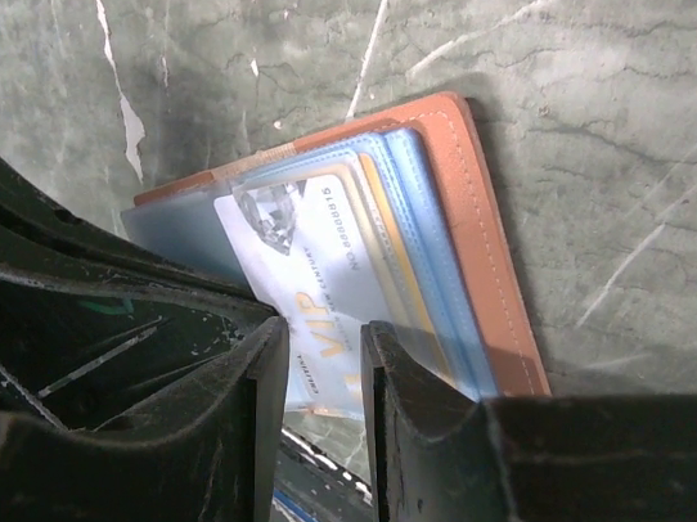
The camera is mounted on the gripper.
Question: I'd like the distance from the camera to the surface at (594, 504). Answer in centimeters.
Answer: 3.0 cm.

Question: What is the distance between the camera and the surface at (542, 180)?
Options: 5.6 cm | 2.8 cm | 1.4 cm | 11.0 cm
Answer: 11.0 cm

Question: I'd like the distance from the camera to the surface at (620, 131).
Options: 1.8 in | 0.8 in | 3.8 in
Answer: 3.8 in

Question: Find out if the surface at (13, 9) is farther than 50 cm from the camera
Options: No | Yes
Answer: No

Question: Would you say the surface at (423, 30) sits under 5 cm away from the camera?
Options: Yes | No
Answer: No

